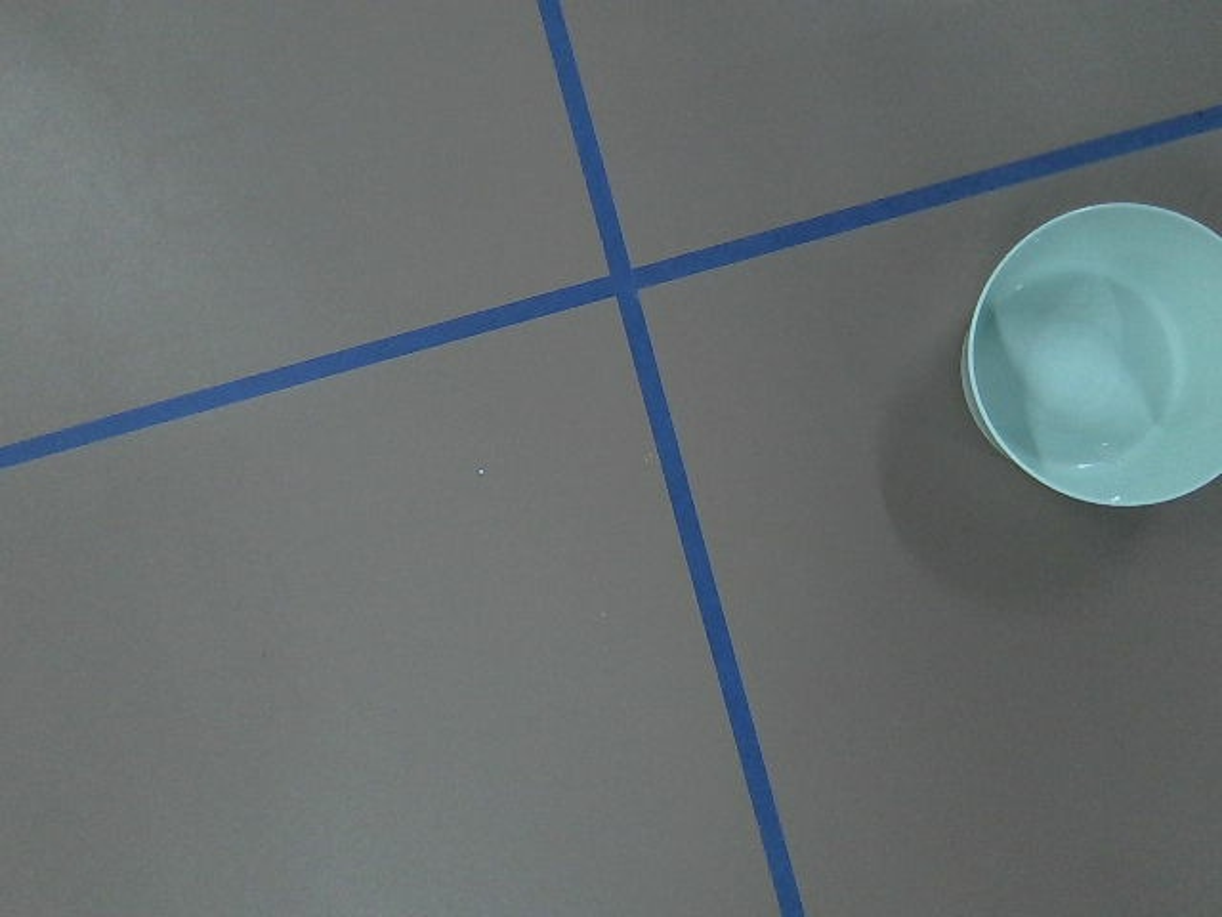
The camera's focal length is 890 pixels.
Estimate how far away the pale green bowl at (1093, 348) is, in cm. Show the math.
Physical size ≈ 12.5 cm
Edge pixels: (1092, 207), (1092, 501)
Size in the image = 501 - 207 = 294 px
Distance from the camera = focal length × physical size / size in the image = 890 × 12.5 / 294 = 37.8 cm
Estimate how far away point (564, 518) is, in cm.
41.4
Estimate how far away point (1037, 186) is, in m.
0.403
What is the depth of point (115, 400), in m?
0.428
